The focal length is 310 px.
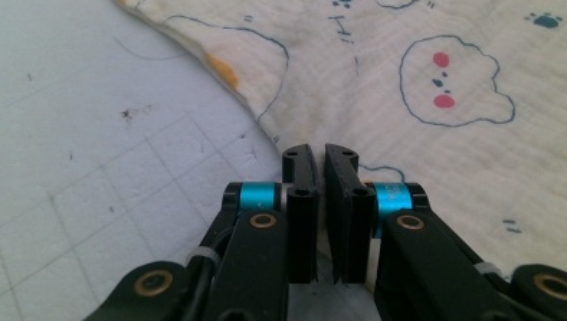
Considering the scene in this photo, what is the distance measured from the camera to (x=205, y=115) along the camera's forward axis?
0.446 ft

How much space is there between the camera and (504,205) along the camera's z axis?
11.3 cm

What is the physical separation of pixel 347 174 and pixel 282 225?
2.5cm

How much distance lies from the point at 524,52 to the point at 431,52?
0.154 feet

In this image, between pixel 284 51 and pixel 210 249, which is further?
pixel 284 51

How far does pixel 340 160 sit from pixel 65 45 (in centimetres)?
15.9

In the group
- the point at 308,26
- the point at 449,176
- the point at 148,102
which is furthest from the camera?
the point at 308,26

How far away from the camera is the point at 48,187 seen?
0.393 feet

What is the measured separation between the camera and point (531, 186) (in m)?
0.116

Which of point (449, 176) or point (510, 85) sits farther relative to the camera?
point (510, 85)

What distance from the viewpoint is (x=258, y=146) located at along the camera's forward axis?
0.418 feet

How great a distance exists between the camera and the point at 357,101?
0.138m

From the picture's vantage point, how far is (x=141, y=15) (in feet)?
0.562

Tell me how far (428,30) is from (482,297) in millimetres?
150

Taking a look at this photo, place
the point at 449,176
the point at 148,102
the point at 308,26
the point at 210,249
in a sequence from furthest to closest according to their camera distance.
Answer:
the point at 308,26
the point at 148,102
the point at 449,176
the point at 210,249

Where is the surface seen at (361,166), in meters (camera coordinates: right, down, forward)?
(0.029, 0.002, 0.115)

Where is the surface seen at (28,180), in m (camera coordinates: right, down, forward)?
(-0.099, 0.008, 0.122)

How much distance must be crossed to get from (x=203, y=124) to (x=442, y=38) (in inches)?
5.05

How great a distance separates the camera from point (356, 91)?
14.1 centimetres

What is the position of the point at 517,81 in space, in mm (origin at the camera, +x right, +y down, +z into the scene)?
(109, -37, 143)

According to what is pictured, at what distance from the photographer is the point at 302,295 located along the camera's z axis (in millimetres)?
97

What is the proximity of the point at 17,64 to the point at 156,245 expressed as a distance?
0.126m
